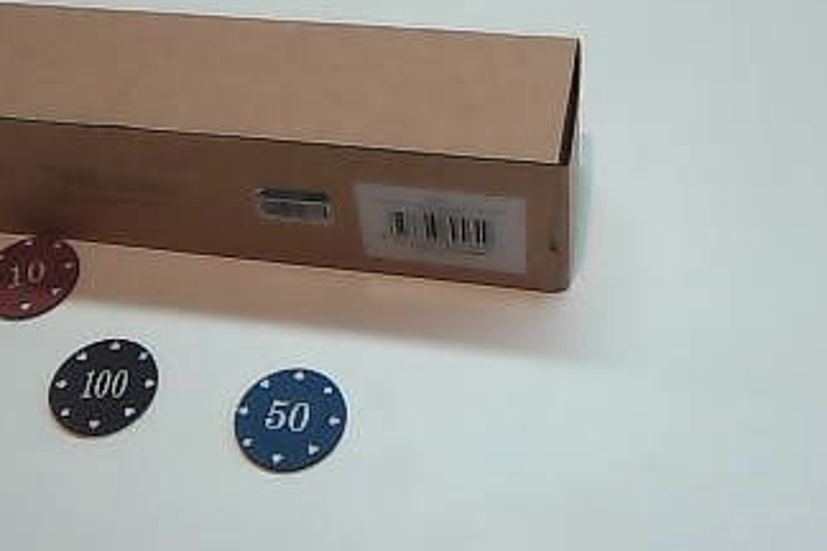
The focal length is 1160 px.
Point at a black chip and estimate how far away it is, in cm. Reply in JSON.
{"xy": [103, 389], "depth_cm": 41.2}
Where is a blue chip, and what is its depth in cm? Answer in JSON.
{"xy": [287, 422], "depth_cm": 39.4}
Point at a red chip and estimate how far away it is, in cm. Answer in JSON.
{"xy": [31, 279], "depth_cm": 45.0}
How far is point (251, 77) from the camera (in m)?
0.42
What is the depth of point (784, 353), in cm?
39.4
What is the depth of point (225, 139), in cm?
40.1
